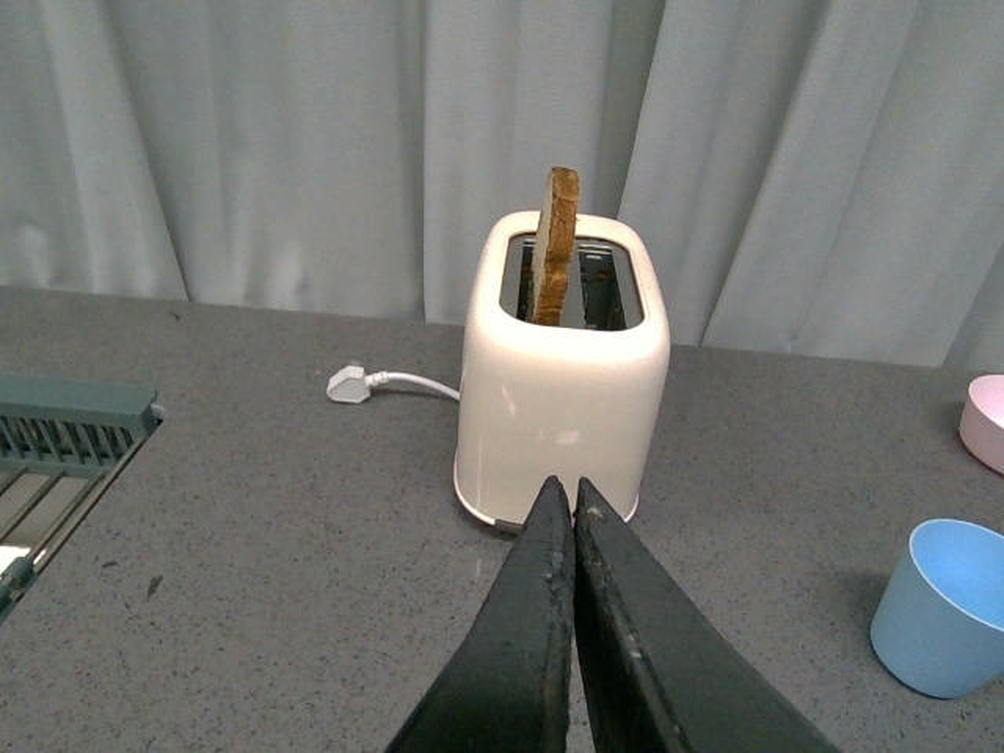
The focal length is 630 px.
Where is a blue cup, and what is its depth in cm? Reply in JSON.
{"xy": [938, 618], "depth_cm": 33.0}
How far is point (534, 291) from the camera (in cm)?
38.7
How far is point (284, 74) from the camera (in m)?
0.552
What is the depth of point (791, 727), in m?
0.057
